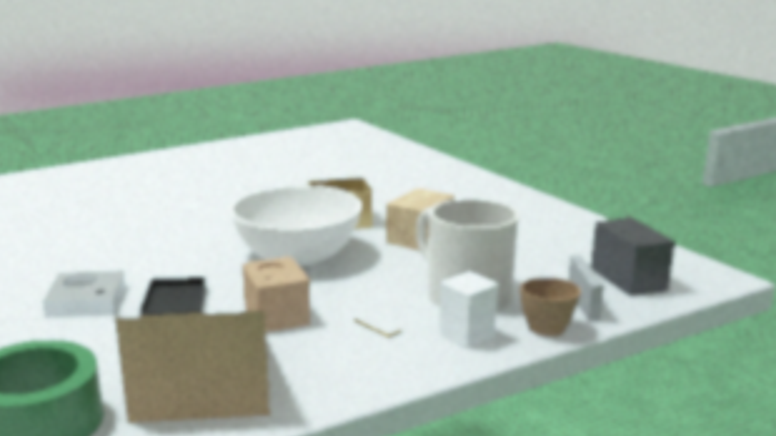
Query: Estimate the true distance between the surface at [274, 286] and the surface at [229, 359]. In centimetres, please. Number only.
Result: 15
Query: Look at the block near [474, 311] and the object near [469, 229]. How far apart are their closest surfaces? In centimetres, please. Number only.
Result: 2
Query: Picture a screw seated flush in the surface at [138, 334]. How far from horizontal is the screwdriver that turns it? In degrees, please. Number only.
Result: 0
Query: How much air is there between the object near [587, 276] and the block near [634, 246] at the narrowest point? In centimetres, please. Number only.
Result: 4
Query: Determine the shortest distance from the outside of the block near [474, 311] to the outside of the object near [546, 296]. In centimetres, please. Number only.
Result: 3
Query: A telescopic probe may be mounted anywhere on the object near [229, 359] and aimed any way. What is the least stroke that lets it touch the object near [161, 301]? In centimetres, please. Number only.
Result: 4
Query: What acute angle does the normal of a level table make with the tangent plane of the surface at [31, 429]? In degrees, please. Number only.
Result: 0
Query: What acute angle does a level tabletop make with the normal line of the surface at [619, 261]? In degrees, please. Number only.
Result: 0
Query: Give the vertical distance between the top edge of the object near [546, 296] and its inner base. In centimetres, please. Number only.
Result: 4
